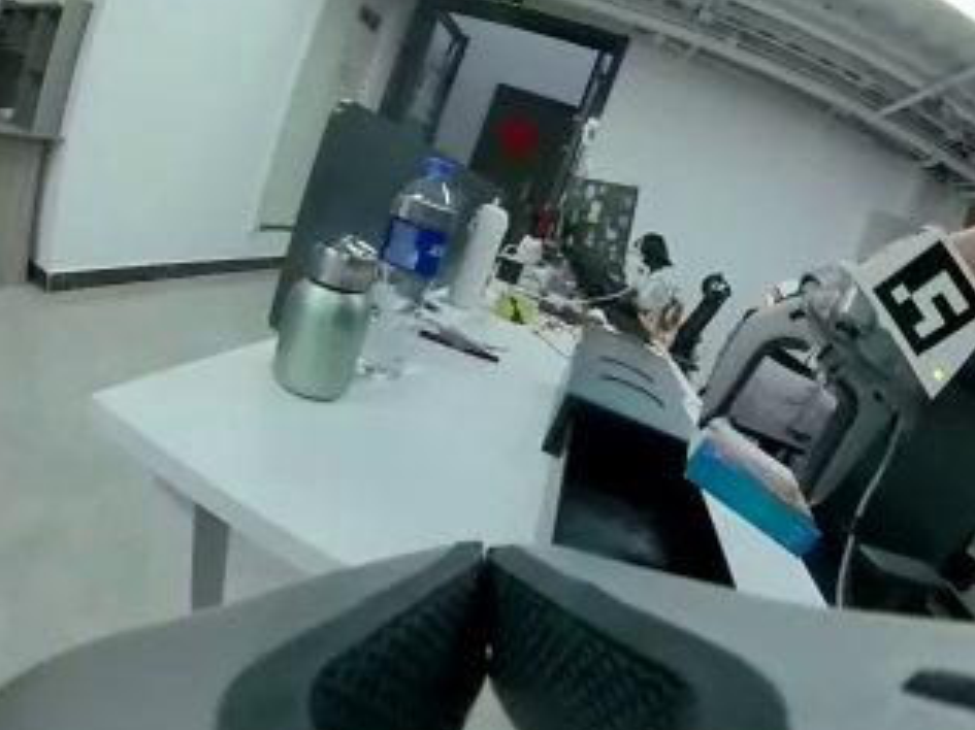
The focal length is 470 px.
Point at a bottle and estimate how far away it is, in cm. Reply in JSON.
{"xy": [326, 310], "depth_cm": 37.2}
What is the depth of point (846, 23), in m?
2.039
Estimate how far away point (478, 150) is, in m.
3.907
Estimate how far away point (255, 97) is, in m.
2.533
